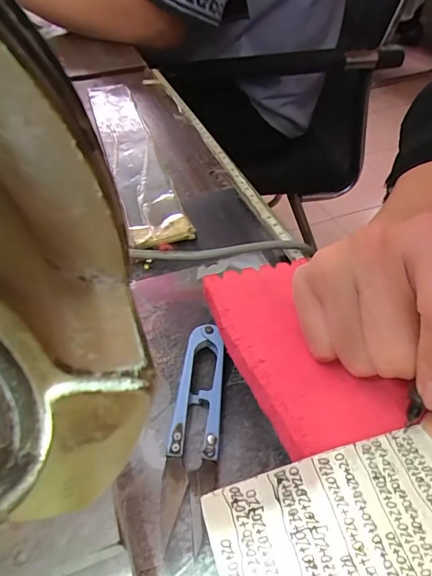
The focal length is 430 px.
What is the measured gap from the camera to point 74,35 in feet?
1.848

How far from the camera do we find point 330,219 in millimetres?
1350

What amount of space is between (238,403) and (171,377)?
0.037 m

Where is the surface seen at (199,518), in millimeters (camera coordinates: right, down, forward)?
(-7, 92, 174)

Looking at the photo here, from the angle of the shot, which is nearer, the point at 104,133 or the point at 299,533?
the point at 299,533

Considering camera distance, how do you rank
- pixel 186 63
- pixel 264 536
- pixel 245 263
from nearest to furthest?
1. pixel 264 536
2. pixel 245 263
3. pixel 186 63

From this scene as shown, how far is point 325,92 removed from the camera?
741mm

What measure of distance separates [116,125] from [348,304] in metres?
0.310

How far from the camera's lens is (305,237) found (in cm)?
94.6

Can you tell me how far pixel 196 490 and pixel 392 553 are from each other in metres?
0.077

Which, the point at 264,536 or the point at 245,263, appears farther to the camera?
the point at 245,263

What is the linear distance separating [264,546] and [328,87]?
749mm

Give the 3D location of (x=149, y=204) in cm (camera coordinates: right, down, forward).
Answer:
(-4.8, -6.0, 31.5)

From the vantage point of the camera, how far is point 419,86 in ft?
6.270

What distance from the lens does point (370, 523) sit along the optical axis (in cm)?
14.5

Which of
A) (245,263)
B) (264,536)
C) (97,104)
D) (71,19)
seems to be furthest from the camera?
(71,19)

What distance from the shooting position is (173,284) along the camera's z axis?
266 millimetres

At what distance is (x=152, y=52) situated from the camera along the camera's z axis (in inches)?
21.56

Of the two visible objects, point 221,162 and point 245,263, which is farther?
point 221,162

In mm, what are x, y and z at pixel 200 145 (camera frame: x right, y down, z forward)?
(-13, -128, 390)

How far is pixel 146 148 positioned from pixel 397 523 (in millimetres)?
323

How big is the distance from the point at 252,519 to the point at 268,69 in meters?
0.608

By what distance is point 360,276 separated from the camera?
0.174 metres
